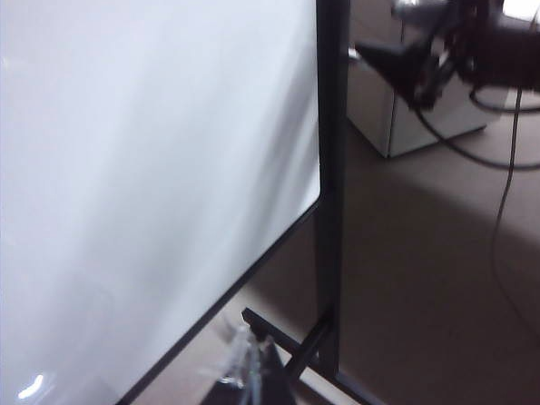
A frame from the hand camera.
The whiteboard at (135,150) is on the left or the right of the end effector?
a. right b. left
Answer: b
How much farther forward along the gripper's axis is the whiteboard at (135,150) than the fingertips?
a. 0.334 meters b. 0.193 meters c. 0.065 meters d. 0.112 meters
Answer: b
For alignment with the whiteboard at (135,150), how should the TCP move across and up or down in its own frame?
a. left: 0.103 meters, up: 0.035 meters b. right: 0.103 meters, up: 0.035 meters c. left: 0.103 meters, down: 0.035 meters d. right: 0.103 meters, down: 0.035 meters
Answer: c
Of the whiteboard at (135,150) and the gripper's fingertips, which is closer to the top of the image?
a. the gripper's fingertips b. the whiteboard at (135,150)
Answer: b
